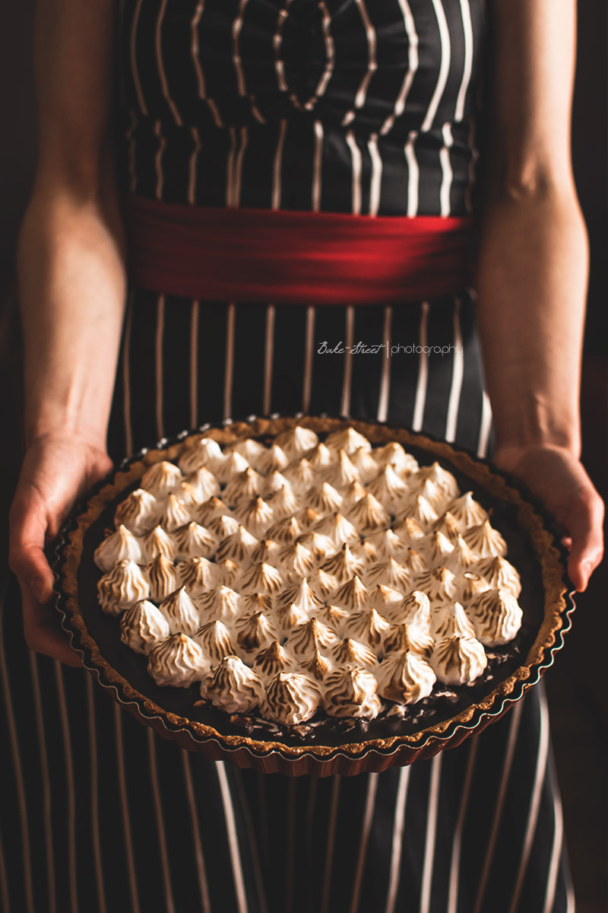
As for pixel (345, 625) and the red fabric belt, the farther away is the red fabric belt.
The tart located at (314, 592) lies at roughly 64.2cm from the camera.
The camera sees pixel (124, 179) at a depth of 82.5cm.
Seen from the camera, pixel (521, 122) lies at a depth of 77.0cm.
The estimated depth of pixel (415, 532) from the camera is 67.5cm.
